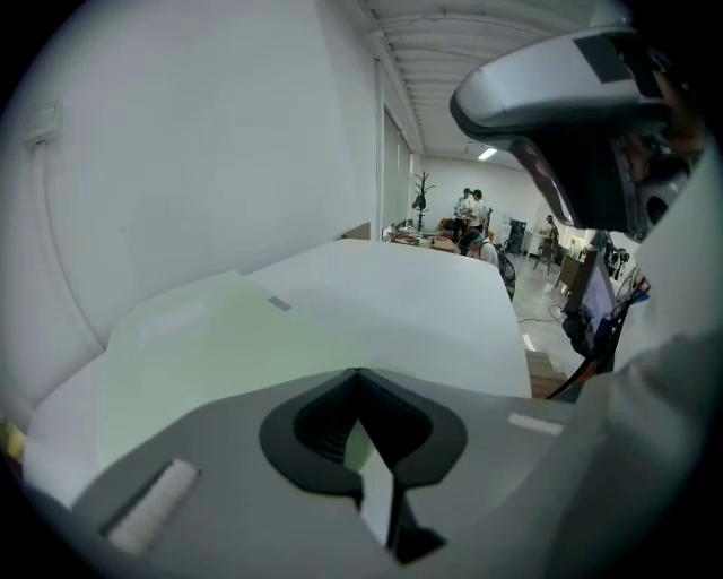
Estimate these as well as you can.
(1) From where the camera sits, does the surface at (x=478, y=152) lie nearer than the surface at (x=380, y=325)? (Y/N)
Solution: N.
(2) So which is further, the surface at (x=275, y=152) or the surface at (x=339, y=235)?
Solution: surface at (x=339, y=235)
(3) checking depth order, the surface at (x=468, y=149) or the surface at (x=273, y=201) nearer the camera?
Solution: surface at (x=273, y=201)
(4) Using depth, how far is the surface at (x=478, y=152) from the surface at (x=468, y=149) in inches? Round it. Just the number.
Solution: 11
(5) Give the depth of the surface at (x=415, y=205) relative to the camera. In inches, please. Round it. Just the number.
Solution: 108
